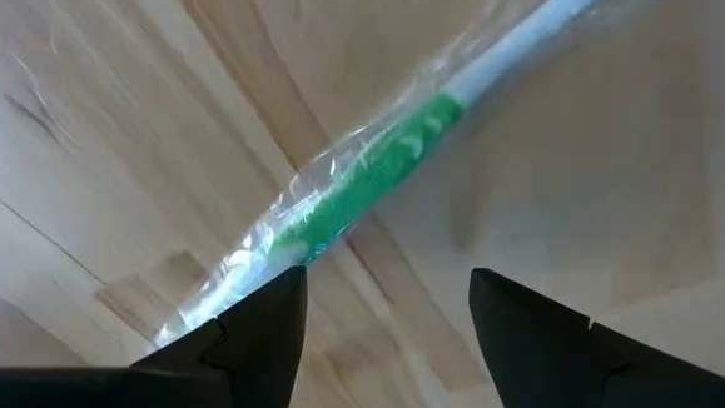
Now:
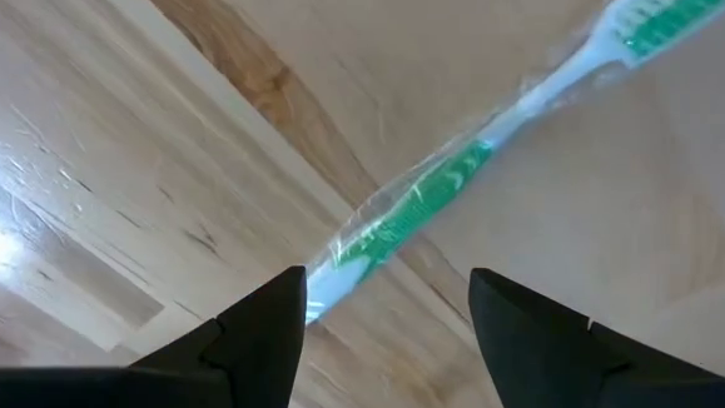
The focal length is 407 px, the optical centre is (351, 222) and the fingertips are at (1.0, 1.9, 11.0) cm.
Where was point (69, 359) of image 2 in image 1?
out of view
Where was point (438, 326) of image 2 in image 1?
[348, 291]
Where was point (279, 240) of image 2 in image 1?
[147, 136]
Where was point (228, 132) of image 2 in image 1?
out of view
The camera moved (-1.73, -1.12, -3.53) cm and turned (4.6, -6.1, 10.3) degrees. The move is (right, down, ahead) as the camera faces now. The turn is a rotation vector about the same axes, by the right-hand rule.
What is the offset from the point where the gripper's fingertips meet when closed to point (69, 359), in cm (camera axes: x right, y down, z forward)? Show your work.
In image 1: out of view, so can't triangulate
Depth by eye ≈ 18.1 cm
Right of the camera ≈ -12.8 cm
Down from the camera ≈ 6.2 cm
Offset = (right, down, depth) - fingertips = (-12.8, 6.2, 18.1) - (1.0, 1.9, 11.0) = (-13.8, 4.3, 7.1) cm
Is that point where the fingertips would close? no
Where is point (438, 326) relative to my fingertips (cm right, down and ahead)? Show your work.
In image 1: (348, 291)
Lens distortion: small
With the camera's turn undone = (348, 291) rotated by (-4.6, 6.1, -10.3) degrees = (407, 321)
Shift in x = 407 - 438 = -31 px
Pixels from centre = 407 - 351 = 56 px
Depth = (focal length × move right - pixels from centre × move ahead) / shift = (407 × (-1.73) - 56 × (-3.53)) / (-31) = (-704.11 - (-197.68)) / (-31) = -506.43 / (-31) = 16.3 cm
Right of the camera = (x - centre x) × depth / focal length = (438 - 351) × 16.3 / 407 = 3.5 cm
Down from the camera = (y - centre y) × depth / focal length = (326 - 222) × 16.3 / 407 = 4.2 cm
Offset = (right, down, depth) - fingertips = (3.5, 4.2, 16.3) - (1.0, 1.9, 11.0) = (2.5, 2.3, 5.3) cm
Is that point where the fingertips would close? no
